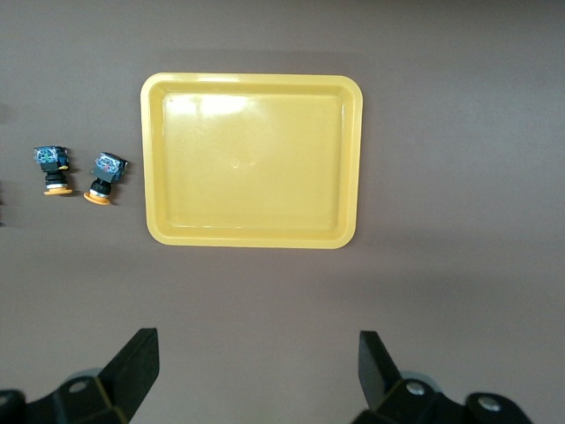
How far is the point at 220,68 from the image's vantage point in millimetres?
531

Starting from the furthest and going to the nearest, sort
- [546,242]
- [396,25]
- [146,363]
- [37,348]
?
[37,348] → [546,242] → [396,25] → [146,363]

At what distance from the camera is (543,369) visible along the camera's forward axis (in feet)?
2.006

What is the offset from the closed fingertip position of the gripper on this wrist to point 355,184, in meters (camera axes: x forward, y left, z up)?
(0.374, -0.122, 0.106)

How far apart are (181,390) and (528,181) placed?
708mm

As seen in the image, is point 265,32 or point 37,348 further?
point 37,348

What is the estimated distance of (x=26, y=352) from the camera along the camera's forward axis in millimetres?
621

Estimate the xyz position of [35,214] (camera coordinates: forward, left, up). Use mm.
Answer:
(576, 424, -1)

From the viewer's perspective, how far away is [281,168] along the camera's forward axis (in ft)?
1.826

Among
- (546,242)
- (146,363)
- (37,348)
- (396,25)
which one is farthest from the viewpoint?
(37,348)

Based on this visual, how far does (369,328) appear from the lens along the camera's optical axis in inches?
23.73

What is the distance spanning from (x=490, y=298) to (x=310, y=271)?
1.042ft

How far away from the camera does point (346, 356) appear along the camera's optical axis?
0.613 m

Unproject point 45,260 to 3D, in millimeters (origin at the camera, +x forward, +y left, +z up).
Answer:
(590, 418, -82)

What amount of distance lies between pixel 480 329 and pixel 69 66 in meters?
0.816

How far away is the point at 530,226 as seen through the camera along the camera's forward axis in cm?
56.6

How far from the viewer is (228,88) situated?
1.730ft

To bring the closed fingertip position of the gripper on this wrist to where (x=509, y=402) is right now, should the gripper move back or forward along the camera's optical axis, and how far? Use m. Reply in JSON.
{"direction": "back", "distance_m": 0.067}

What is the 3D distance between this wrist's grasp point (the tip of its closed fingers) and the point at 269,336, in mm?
474

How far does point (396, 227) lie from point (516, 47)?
1.080ft

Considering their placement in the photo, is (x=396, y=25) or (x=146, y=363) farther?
(x=396, y=25)

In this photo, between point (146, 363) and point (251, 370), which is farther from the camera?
point (251, 370)

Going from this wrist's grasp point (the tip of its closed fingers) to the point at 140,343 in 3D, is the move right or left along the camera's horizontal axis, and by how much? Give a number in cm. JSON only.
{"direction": "left", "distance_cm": 4.5}

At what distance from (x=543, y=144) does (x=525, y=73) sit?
115mm

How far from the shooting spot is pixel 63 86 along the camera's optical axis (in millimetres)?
539

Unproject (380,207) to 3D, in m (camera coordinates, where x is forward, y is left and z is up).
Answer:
(0.565, -0.157, 0.010)
